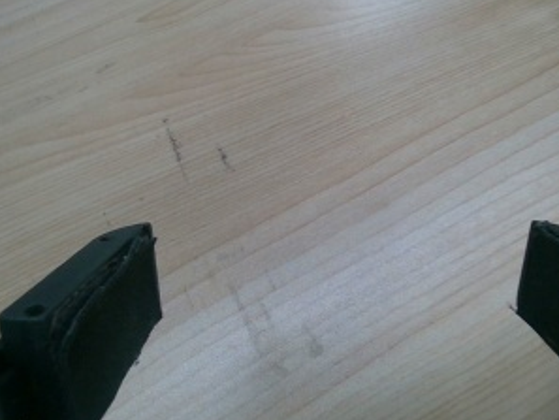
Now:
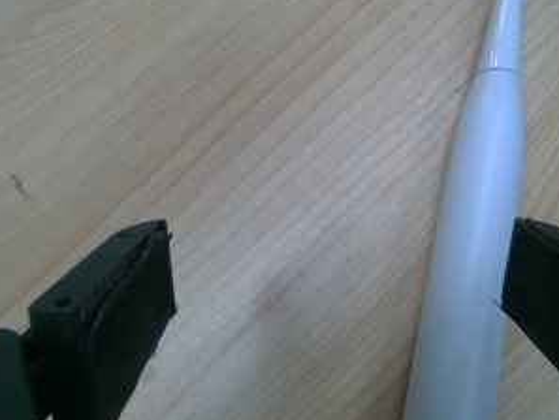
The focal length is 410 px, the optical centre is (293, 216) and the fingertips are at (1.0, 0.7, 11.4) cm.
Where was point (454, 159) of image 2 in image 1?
out of view
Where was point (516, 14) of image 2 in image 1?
out of view
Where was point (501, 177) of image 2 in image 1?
out of view
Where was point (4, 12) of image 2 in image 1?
[238, 21]
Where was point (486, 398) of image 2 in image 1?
out of view
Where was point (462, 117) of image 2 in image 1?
out of view
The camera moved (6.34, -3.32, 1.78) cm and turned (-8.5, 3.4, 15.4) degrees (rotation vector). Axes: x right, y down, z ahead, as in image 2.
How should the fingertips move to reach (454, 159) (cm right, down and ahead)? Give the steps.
Same point in image 1: out of view, so can't triangulate
Estimated depth ≈ 14.1 cm
Right of the camera = (x - centre x) · depth / focal length = (454 - 293) · 14.1 / 410 = 5.5 cm
Down from the camera = (y - centre y) · depth / focal length = (159 - 216) · 14.1 / 410 = -2.0 cm
Offset = (right, down, depth) - fingertips = (5.5, -2.0, 14.1) - (1.0, 0.7, 11.4) = (4.5, -2.7, 2.7) cm
Between the fingers? no
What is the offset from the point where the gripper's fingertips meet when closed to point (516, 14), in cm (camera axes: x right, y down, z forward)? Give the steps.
Same point in image 1: out of view, so can't triangulate
Estimated depth ≈ 15.1 cm
Right of the camera ≈ 8.3 cm
Down from the camera ≈ -7.6 cm
Offset = (right, down, depth) - fingertips = (8.3, -7.6, 15.1) - (1.0, 0.7, 11.4) = (7.3, -8.3, 3.7) cm
Between the fingers? no
